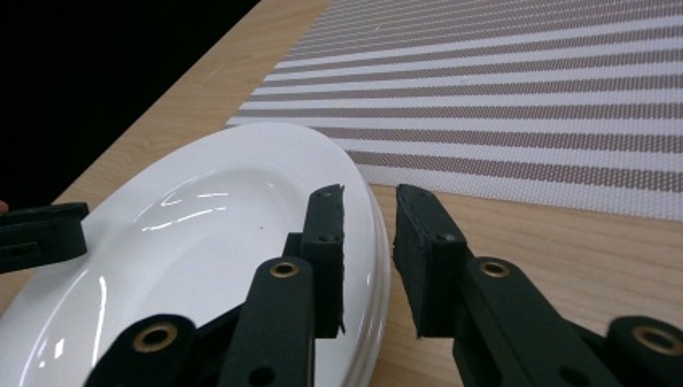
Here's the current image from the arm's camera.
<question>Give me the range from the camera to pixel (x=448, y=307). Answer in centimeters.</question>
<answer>Approximately 7.6 centimeters.</answer>
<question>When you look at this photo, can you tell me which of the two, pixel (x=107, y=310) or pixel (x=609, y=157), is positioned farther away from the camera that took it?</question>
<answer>Pixel (x=107, y=310).</answer>
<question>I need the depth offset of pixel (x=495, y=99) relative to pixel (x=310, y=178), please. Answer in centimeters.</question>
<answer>Approximately 4.2 centimeters.</answer>
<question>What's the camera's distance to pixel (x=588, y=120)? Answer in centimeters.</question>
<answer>Approximately 18.6 centimeters.</answer>
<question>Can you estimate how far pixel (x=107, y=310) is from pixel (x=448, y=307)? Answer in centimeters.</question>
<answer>Approximately 21.0 centimeters.</answer>
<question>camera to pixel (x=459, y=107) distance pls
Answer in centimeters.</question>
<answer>Approximately 23.1 centimeters.</answer>
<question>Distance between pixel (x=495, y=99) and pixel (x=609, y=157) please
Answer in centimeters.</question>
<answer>Approximately 7.6 centimeters.</answer>
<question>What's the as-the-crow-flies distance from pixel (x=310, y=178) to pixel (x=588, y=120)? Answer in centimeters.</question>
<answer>Approximately 15.2 centimeters.</answer>
